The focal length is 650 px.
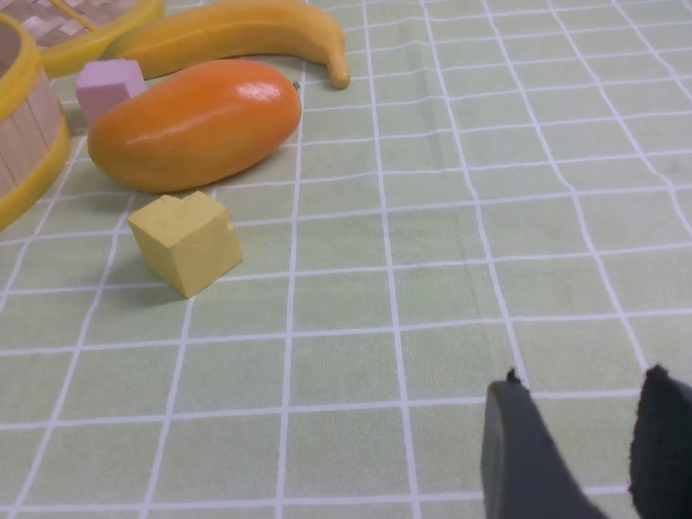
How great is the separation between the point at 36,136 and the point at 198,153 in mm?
103

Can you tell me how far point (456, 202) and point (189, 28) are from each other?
257mm

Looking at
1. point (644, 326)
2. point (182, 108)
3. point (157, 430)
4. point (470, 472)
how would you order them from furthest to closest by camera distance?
point (182, 108) → point (644, 326) → point (157, 430) → point (470, 472)

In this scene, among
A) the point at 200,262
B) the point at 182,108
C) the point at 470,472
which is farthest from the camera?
the point at 182,108

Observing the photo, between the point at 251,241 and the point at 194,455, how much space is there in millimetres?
126

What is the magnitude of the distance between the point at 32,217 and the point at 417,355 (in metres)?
0.240

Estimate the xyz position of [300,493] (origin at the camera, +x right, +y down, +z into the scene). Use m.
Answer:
(-0.017, 0.086, 0.239)

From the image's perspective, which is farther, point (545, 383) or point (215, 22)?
point (215, 22)

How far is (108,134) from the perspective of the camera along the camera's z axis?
0.360m

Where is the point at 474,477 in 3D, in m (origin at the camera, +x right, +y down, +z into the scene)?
(0.047, 0.080, 0.241)

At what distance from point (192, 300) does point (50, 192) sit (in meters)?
0.142

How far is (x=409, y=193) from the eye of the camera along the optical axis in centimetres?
36.6

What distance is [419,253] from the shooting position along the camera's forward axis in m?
0.330

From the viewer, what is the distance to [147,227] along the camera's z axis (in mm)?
307

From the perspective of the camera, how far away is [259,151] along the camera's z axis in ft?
1.252

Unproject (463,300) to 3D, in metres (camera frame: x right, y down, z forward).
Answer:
(0.054, 0.019, 0.305)

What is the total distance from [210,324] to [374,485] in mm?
111

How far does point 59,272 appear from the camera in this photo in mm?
337

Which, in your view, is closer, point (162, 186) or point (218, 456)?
point (218, 456)

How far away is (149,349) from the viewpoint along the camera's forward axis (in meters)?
0.295

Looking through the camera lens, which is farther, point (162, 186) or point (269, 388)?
point (162, 186)

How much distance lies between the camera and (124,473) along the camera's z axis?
0.819 ft

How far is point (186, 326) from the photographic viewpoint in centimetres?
30.3
